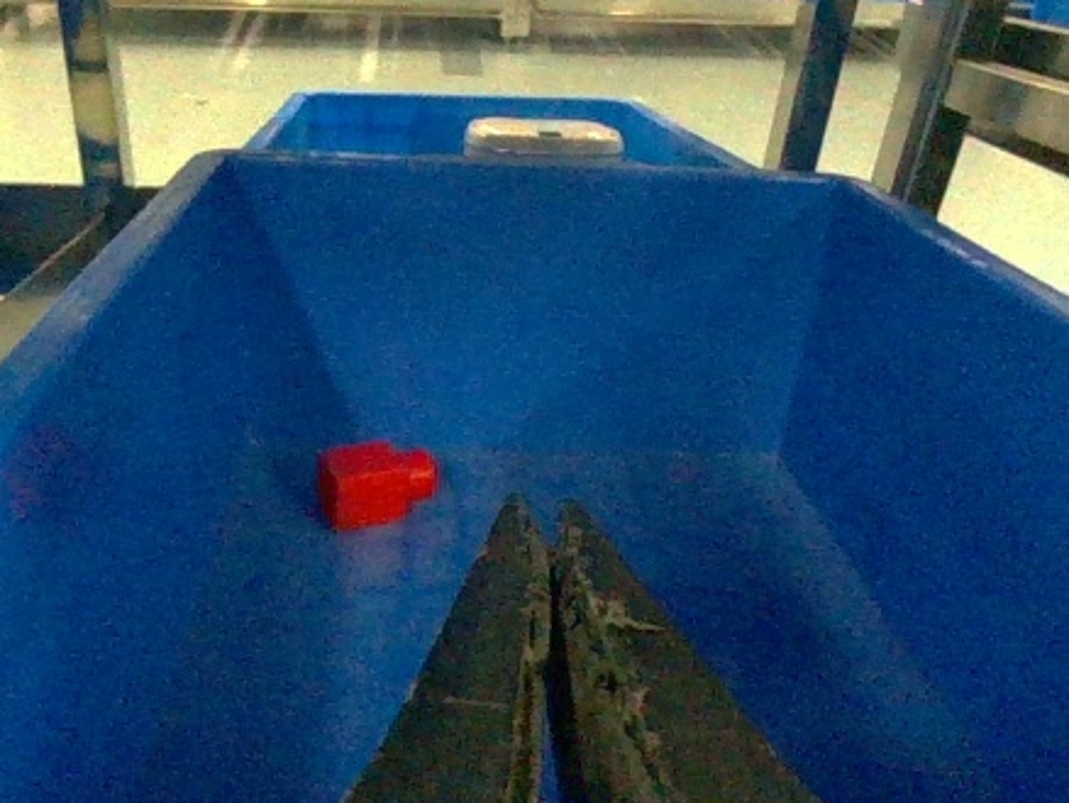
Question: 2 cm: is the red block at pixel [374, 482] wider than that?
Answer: yes

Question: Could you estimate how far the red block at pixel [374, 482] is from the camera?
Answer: approximately 48.7 cm

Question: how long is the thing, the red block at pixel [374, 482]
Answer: approximately 6.3 cm

